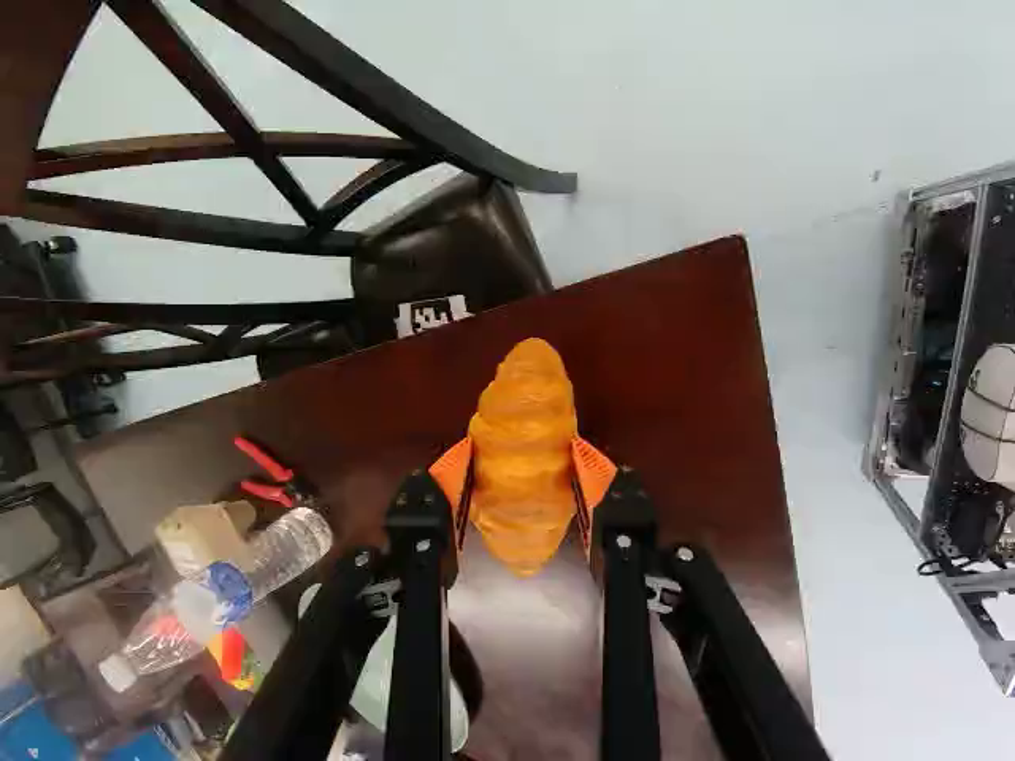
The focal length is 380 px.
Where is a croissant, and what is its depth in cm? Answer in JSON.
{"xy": [525, 416], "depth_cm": 17.3}
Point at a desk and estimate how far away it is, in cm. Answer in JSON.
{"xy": [682, 363], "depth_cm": 21.1}
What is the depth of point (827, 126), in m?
0.65
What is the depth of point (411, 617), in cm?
10.4
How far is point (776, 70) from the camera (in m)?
0.65
